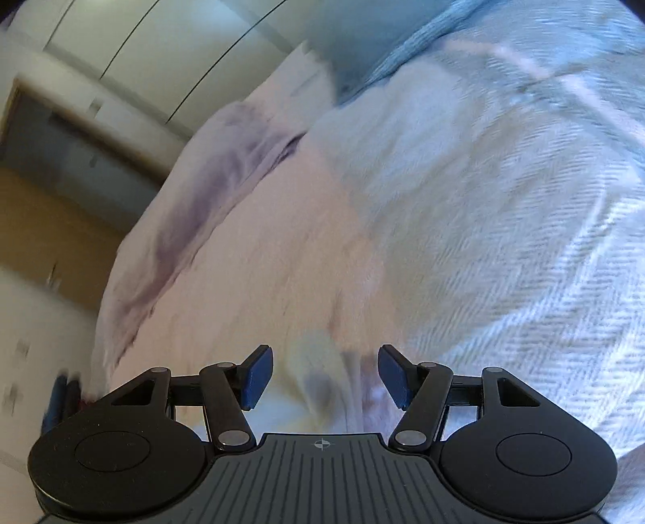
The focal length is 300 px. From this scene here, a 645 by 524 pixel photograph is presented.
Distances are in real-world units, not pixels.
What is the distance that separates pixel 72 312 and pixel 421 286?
2.188m

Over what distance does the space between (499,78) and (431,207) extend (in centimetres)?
18.3

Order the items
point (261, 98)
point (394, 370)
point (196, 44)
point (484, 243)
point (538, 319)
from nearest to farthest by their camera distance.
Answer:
point (394, 370) < point (538, 319) < point (484, 243) < point (261, 98) < point (196, 44)

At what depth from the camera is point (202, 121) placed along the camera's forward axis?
166.3cm

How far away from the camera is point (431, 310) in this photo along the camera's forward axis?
203 millimetres

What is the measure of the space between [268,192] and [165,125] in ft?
5.697

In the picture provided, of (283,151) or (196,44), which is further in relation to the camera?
(196,44)

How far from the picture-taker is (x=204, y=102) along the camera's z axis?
5.127 feet

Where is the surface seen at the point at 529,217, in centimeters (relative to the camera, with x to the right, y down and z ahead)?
(14.3, -4.3, 16.9)

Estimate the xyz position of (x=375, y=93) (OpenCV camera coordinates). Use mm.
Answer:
(74, -269, 368)

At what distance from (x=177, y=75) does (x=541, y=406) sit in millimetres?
2078

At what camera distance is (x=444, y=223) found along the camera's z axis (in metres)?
0.226

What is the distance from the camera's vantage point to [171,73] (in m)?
1.349

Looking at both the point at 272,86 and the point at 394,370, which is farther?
the point at 272,86

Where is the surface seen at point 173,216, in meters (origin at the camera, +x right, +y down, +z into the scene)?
(-0.313, -0.131, 0.557)

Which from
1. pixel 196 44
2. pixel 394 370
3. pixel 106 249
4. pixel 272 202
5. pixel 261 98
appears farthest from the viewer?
pixel 106 249

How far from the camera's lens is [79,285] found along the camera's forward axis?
1.547 metres

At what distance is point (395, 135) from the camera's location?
31.6 cm

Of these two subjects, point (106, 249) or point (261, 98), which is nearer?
point (261, 98)

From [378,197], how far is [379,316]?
13.1 cm

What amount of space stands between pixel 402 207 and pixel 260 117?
468 mm

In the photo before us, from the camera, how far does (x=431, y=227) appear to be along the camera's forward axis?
235mm

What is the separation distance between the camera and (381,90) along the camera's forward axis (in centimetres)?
36.4
